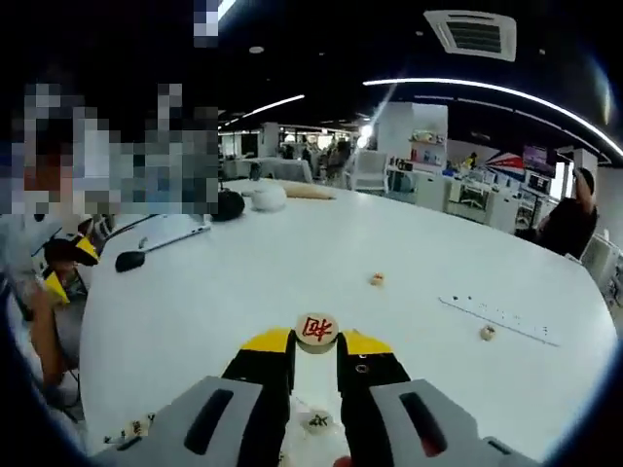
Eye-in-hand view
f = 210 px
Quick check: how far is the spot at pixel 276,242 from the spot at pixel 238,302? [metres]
roughly 0.225 m
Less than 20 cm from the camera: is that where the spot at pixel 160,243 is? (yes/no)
no
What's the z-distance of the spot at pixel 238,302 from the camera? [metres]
roughly 0.310 m
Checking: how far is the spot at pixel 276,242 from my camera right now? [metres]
roughly 0.513 m
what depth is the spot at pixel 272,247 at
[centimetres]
roughly 49.1 cm
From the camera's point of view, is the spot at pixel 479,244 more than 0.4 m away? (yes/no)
yes
